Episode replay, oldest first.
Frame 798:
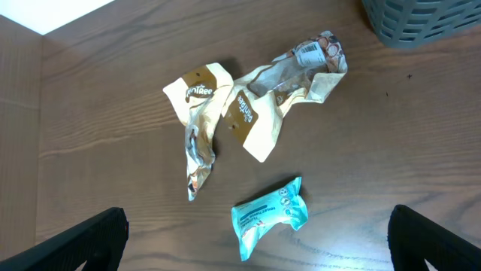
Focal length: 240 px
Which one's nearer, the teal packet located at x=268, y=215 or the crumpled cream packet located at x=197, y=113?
teal packet
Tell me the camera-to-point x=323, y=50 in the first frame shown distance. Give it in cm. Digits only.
37.2
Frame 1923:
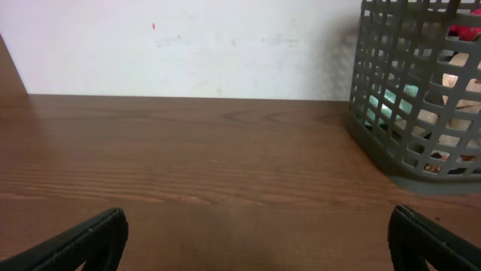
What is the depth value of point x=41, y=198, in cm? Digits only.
32.1
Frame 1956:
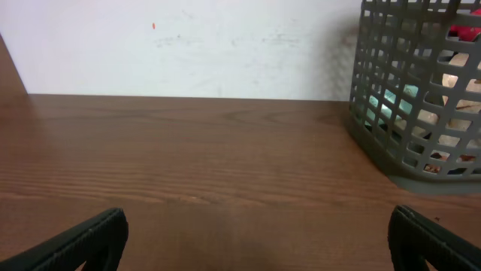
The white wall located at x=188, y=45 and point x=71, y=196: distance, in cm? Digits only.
38.7
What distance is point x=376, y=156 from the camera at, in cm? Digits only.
38.9
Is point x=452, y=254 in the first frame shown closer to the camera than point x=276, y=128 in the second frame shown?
yes
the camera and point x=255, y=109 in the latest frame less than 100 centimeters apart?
yes
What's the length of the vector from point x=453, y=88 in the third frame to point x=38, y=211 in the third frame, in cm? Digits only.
50.0
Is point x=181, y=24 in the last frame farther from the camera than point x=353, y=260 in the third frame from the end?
yes
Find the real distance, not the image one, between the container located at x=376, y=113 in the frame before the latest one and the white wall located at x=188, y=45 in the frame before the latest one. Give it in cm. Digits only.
41.7
